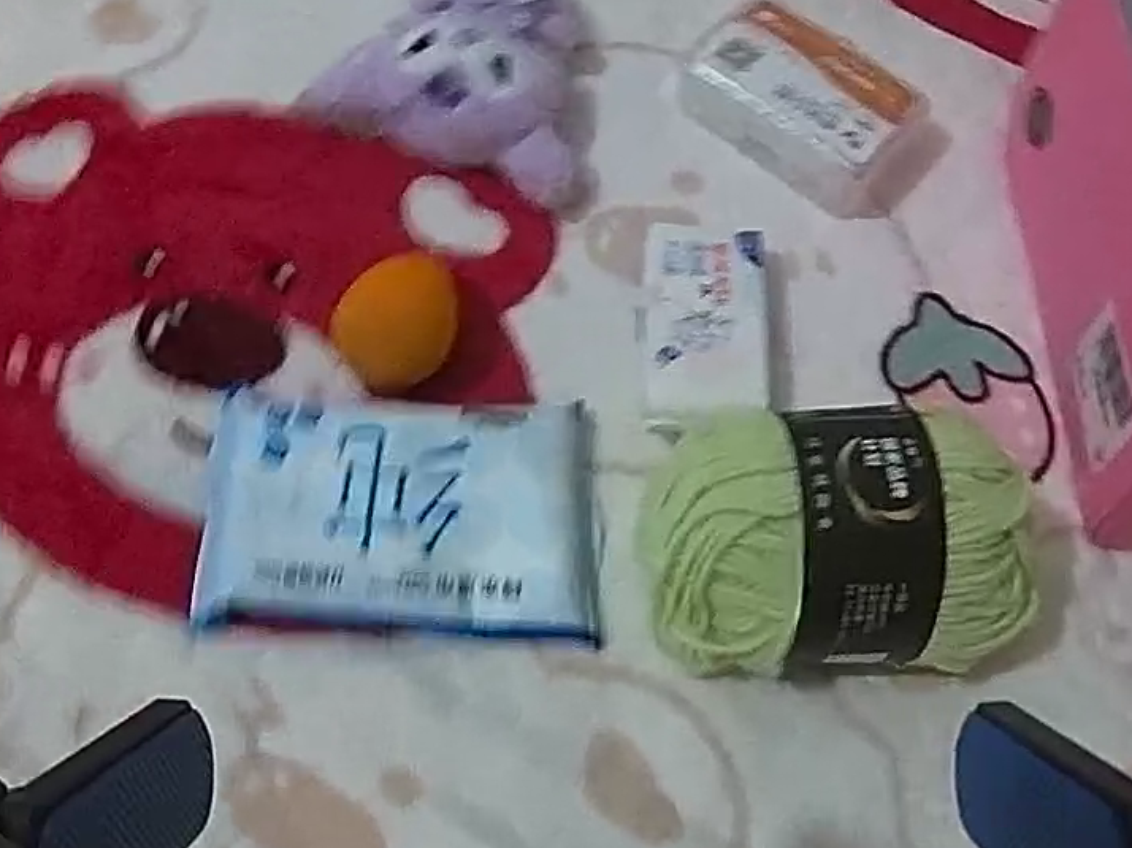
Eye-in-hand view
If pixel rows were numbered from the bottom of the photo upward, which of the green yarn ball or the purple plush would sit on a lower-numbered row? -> the green yarn ball
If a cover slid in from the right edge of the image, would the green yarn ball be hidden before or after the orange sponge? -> before
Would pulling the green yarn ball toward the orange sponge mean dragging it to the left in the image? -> yes
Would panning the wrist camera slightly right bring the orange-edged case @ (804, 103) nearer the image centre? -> yes
